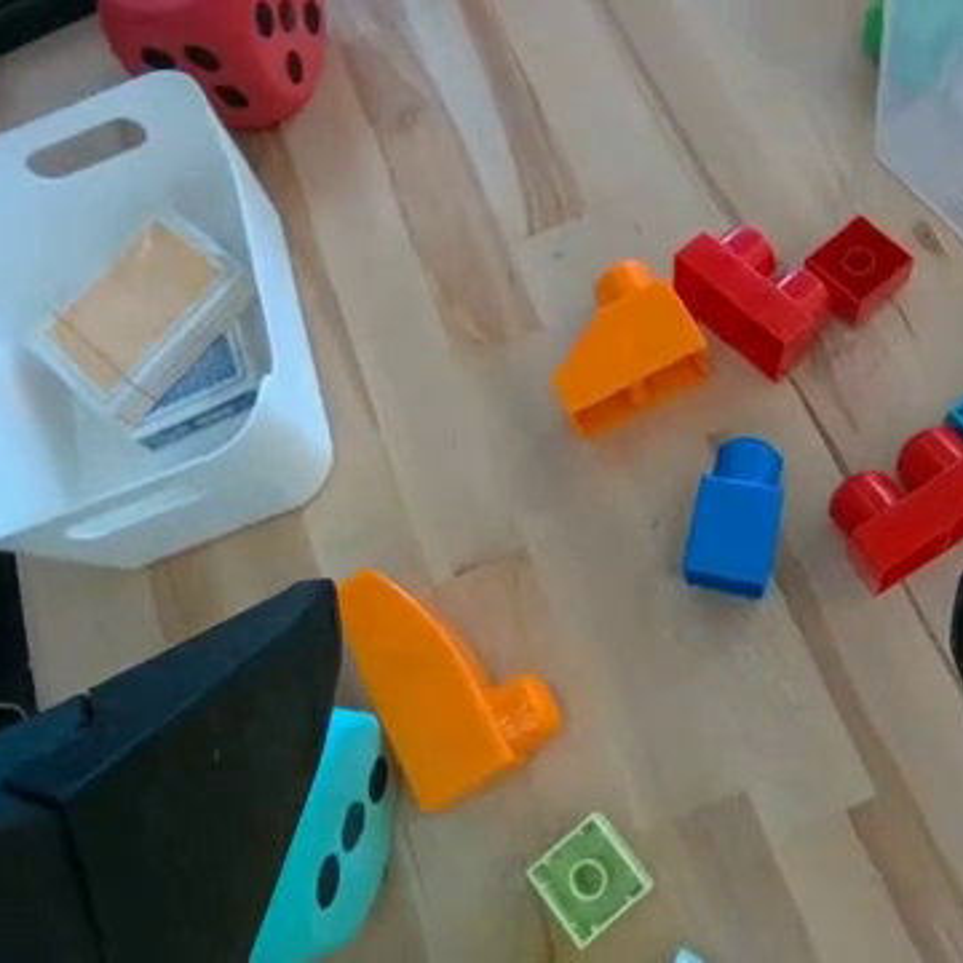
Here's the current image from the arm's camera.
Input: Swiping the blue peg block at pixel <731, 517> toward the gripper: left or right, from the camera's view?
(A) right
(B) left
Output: (B) left
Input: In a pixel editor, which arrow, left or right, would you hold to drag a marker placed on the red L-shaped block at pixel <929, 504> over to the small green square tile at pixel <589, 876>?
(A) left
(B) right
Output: (A) left
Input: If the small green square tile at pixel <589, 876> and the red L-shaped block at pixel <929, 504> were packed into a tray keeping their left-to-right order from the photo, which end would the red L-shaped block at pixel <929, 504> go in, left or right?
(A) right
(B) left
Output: (A) right
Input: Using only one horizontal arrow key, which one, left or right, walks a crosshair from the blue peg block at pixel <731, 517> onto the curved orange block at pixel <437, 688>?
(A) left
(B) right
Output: (A) left
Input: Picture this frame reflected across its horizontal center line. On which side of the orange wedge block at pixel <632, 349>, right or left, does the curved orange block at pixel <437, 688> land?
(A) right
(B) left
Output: (B) left
